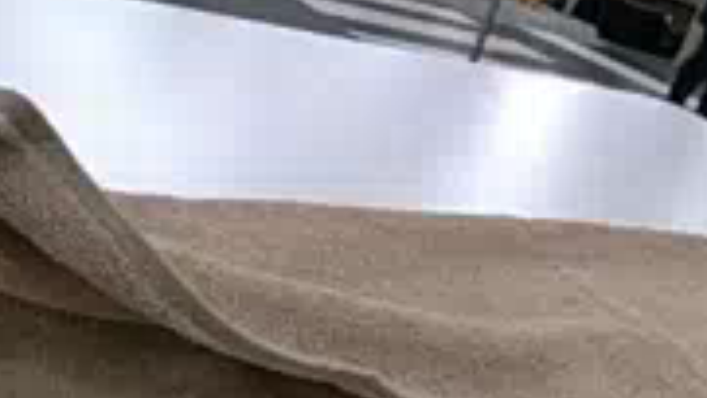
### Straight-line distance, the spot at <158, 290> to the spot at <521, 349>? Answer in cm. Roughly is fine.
17

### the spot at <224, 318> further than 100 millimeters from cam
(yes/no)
yes

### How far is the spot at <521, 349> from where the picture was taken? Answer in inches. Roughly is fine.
14

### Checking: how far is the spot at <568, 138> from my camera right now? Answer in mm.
785

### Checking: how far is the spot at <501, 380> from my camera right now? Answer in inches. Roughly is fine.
14

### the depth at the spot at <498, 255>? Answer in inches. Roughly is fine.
17

